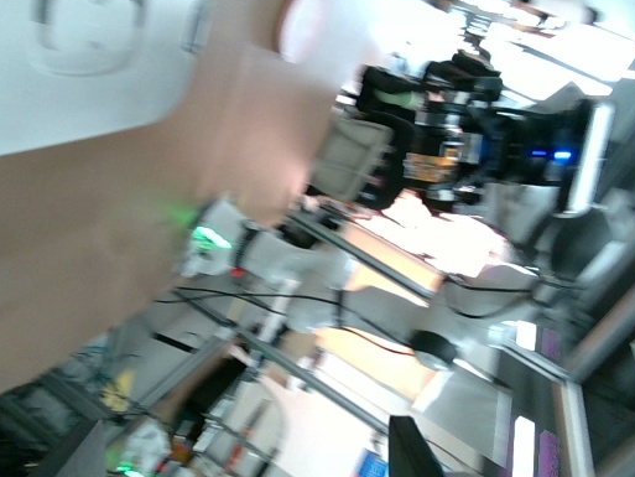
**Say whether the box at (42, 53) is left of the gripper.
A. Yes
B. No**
A

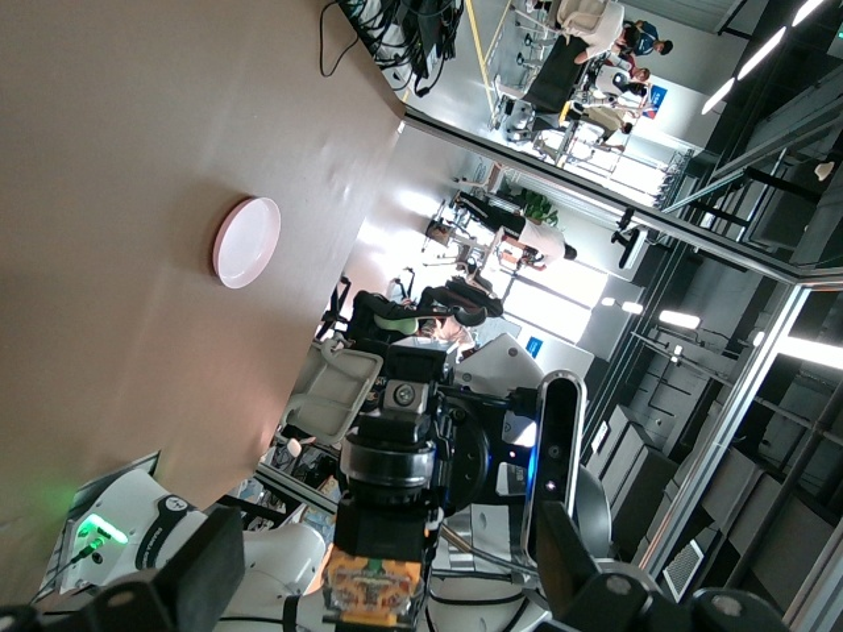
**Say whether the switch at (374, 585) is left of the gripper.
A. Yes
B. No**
A

